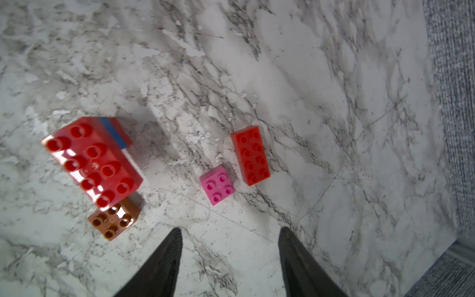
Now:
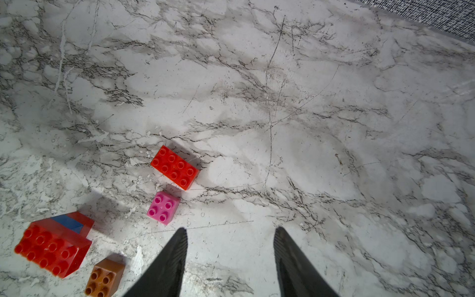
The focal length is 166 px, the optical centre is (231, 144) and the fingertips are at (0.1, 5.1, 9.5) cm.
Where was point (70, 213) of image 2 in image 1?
[112, 117]
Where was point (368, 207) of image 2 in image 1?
[341, 278]
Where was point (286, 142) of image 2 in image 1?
[334, 199]
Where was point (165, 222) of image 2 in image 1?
[214, 203]
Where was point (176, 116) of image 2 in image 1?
[278, 101]
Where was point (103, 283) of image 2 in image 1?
[117, 222]
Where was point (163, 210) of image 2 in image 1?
[219, 190]
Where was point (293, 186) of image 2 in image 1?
[314, 235]
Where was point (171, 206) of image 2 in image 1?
[230, 193]
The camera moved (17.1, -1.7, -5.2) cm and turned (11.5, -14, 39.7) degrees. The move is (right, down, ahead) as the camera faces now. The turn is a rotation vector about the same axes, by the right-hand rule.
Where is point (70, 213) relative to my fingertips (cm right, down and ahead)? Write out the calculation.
Match in image 1: (112, 117)
Lens distortion: small
Corrected for the turn = (112, 117) rotated by (-11.5, 14, -39.7) degrees = (179, 211)
Parallax in x = 179 - 70 = 109 px
Pixels from centre = 179 - 231 = -52 px
Depth = (focal length × move right - pixels from centre × move ahead) / parallax = (166 × 17.1 - (-52) × (-5.2)) / 109 = (2838.6 - 270.4) / 109 = 2568.2 / 109 = 23.6 cm
Right of the camera ≈ -22.9 cm
Down from the camera ≈ 9.2 cm
From the fingertips = (right, down, depth) - fingertips = (-22.9, 9.2, 23.6) - (0.1, 5.1, 9.5) = (-23.0, 4.1, 14.1) cm
Would the fingertips close on that exact spot? no
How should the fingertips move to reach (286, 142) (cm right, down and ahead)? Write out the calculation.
Match in image 1: (334, 199)
Lens distortion: small
Corrected for the turn = (334, 199) rotated by (-11.5, 14, -39.7) degrees = (436, 132)
Parallax in x = 436 - 286 = 150 px
Pixels from centre = 436 - 231 = 205 px
Depth = (focal length × move right - pixels from centre × move ahead) / parallax = (166 × 17.1 - 205 × (-5.2)) / 150 = (2838.6 - (-1066)) / 150 = 3904.6 / 150 = 26.0 cm
Right of the camera = (x - centre x) × depth / focal length = (286 - 231) × 26.0 / 166 = 8.6 cm
Down from the camera = (y - centre y) × depth / focal length = (142 - 144) × 26.0 / 166 = -0.3 cm
From the fingertips = (right, down, depth) - fingertips = (8.6, -0.3, 26.0) - (0.1, 5.1, 9.5) = (8.5, -5.4, 16.5) cm
Would the fingertips close on that exact spot? no
